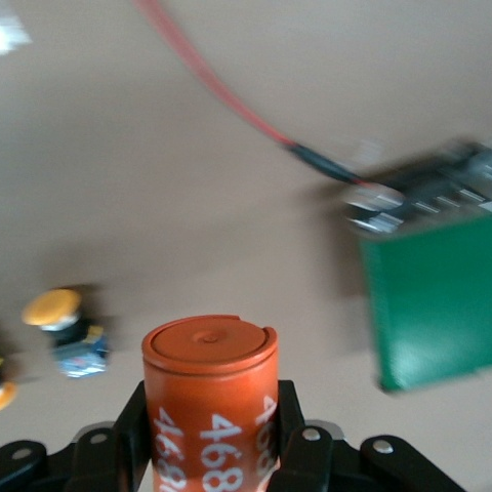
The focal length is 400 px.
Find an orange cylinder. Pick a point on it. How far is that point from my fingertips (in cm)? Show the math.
Where the fingertips would meet: pixel (217, 400), depth ≈ 16.4 cm
Orange cylinder: pixel (210, 394), depth ≈ 11.6 cm
Ahead = object depth − fingertip depth = 11.6 − 16.4 = -4.8 cm
Right of the fingertips ≈ 0.1 cm
Down from the fingertips ≈ -2.0 cm
Distance = √(ahead² + right² + down²) = √((-4.8)² + 0.1² + (-2.0)²) = 5.2 cm
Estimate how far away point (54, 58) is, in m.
0.250
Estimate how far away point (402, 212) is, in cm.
25.3
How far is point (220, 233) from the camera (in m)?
0.320
